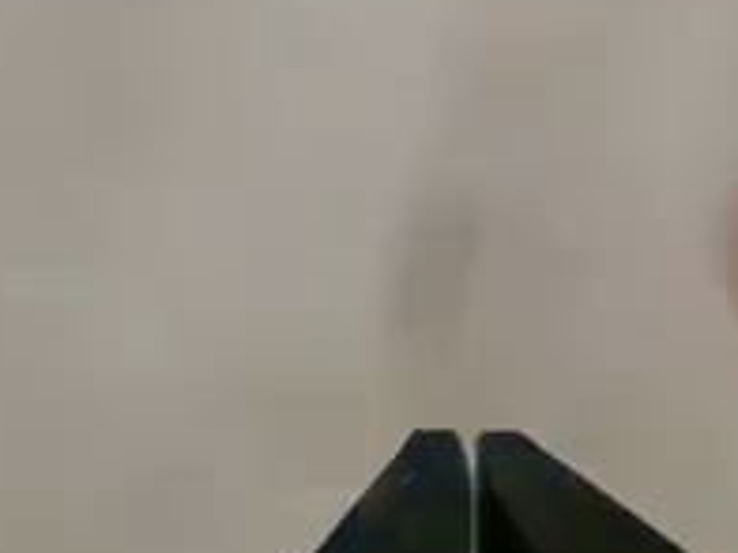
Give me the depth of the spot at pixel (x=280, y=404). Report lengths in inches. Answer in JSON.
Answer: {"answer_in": 7.1}
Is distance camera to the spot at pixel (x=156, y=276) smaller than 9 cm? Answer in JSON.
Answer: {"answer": false}
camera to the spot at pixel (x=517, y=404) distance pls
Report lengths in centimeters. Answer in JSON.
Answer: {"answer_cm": 18.1}
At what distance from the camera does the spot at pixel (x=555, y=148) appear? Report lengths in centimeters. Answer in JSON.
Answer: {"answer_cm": 18.4}
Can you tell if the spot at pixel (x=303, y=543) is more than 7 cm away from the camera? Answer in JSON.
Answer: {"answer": true}
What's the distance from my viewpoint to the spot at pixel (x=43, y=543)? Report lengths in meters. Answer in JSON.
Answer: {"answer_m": 0.177}
